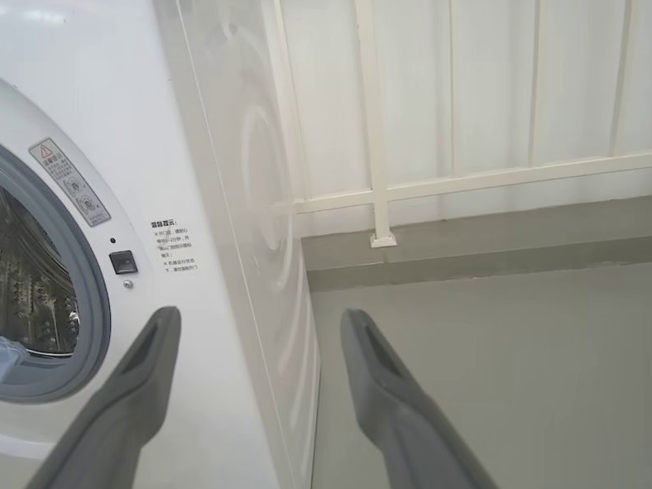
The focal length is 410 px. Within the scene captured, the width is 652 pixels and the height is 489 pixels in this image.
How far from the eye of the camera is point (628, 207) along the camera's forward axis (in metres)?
1.19

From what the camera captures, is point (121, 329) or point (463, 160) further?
point (463, 160)

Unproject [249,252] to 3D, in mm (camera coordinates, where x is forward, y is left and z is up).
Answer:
(387, 74, -9)

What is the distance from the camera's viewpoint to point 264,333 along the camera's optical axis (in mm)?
409

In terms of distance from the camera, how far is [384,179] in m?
1.10

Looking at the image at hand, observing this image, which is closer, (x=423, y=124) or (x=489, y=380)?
(x=489, y=380)

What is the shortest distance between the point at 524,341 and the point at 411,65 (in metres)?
0.67

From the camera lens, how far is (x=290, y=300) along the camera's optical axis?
0.57 metres

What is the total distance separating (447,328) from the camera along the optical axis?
0.94 m

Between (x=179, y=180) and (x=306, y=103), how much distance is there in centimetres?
84.6

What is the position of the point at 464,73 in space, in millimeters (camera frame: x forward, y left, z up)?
(1052, -320, 406)

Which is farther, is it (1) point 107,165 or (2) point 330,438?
(2) point 330,438

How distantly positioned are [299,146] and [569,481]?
850mm

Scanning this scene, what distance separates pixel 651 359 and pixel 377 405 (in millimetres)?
898

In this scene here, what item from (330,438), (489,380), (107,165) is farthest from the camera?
(489,380)

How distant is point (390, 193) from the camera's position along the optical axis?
1.12 m

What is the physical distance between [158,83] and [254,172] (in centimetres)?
18.5

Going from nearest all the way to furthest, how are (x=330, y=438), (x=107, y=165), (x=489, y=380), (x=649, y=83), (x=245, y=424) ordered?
(x=107, y=165) < (x=245, y=424) < (x=330, y=438) < (x=489, y=380) < (x=649, y=83)

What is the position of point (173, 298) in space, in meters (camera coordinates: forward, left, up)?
(0.325, 0.128, -0.046)

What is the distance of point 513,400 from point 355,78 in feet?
2.53

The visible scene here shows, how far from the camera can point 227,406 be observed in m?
0.37

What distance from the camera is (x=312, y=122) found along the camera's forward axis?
1.09 meters

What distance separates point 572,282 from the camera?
1035 millimetres
